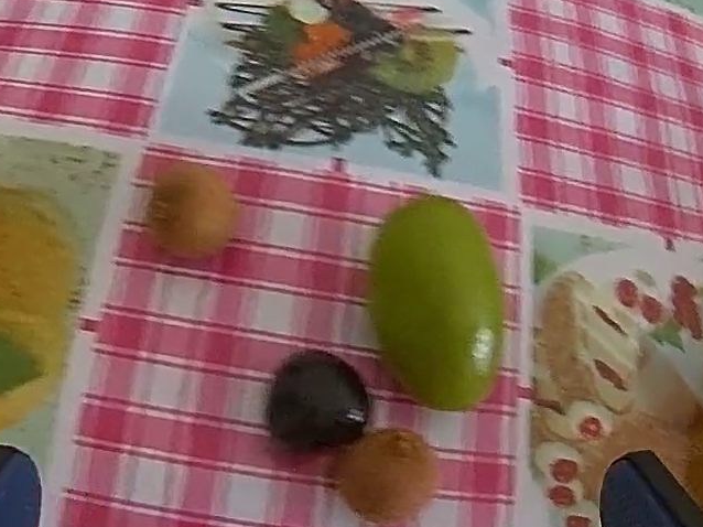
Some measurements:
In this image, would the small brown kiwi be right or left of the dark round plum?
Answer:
Left.
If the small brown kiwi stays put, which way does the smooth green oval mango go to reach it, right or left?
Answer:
Left.
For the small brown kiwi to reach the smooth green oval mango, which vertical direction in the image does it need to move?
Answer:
Down.
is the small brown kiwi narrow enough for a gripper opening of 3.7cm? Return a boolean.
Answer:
True
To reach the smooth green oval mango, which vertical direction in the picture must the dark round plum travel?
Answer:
Up.
